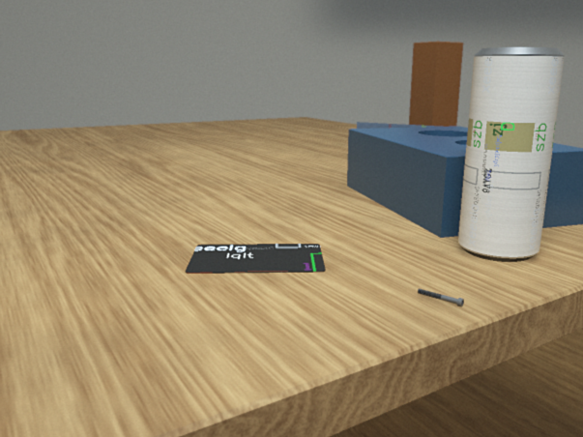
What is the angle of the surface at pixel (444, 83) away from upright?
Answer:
0 degrees
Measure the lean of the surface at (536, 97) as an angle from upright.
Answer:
0 degrees
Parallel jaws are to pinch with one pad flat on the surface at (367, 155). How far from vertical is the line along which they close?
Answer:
90 degrees
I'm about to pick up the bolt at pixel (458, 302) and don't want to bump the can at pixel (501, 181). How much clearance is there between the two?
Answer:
0.075 metres
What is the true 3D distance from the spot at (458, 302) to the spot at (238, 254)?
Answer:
0.147 metres
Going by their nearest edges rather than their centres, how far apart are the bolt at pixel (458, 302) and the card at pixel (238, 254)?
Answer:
0.061 metres
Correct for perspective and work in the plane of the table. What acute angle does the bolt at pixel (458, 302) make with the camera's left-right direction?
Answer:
39 degrees
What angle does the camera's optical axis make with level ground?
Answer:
16 degrees
